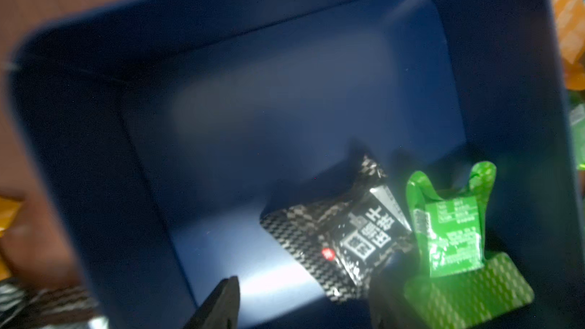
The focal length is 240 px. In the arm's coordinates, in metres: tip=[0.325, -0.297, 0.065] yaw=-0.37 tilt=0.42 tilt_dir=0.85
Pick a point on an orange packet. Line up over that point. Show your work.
Orange packet: pixel (584, 18)
Spot straight below the gripper: (297, 242)
Gap right in the image ≈ 0.172 m
Gap up in the image ≈ 0.117 m
Image right, in the arm's axes = (cos(yaw), sin(yaw)) = (cos(-0.37), sin(-0.37)) = (0.932, -0.362)
Image up, in the arm's axes = (-sin(yaw), cos(yaw)) = (0.362, 0.932)
Move = gap right × image right + gap up × image up = 0.172 × (0.932, -0.362) + 0.117 × (0.362, 0.932) = (0.203, 0.047) m
New position = tip + move = (0.325, -0.297) + (0.203, 0.047) = (0.528, -0.250) m
Length of the move = √(0.203² + 0.047²) = 0.208 m
Already lined up (within 0.02 m)? 0.208 ≥ 0.02, so no
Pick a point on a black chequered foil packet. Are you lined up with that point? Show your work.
Black chequered foil packet: pixel (341, 235)
Spot straight below the gripper: (297, 242)
Gap right in the image ≈ 0.023 m
Gap up in the image ≈ 0.006 m
Image right, in the arm's axes = (cos(yaw), sin(yaw)) = (cos(-0.37), sin(-0.37)) = (0.932, -0.362)
Image up, in the arm's axes = (-sin(yaw), cos(yaw)) = (0.362, 0.932)
Move = gap right × image right + gap up × image up = 0.023 × (0.932, -0.362) + 0.006 × (0.362, 0.932) = (0.024, -0.003) m
New position = tip + move = (0.325, -0.297) + (0.024, -0.003) = (0.349, -0.300) m
Length of the move = √(0.024² + (-0.003)²) = 0.024 m
Lined up (within 0.02 m)? 0.024 ≥ 0.02, so no
